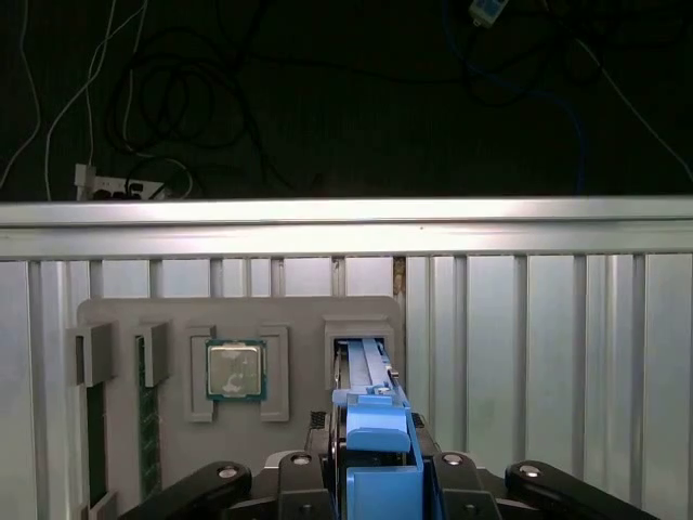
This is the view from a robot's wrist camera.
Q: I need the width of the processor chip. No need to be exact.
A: ~0.04m
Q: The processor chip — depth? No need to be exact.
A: ~0.26m
